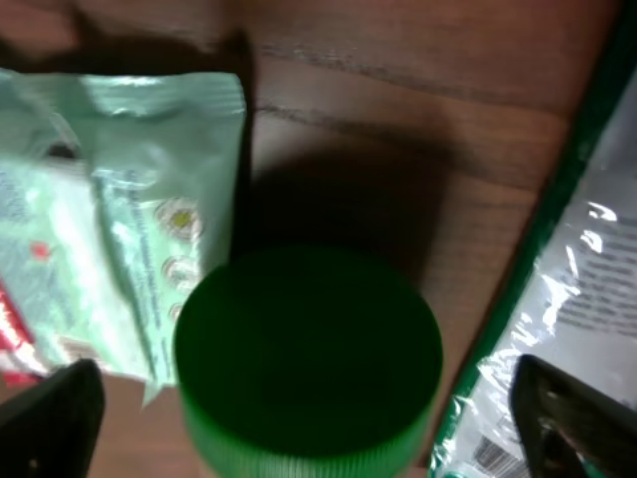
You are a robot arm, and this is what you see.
<question>If the arm slides the green plastic glove packet at (84, 161) to the left in the image, does that move it away from or toward the jar?</question>
<answer>away from</answer>
<question>Which way does the jar slide in the picture if it's pulled toward the green plastic glove packet at (84, 161), right or left?</question>
<answer>left</answer>
<question>If the screen darkens row by row starting at the bottom, which of the green plastic glove packet at (84, 161) or the jar goes dark first?</question>
<answer>the jar</answer>
<question>Scanning the photo from top to bottom, do you reach the green plastic glove packet at (84, 161) after the jar?</question>
<answer>no</answer>
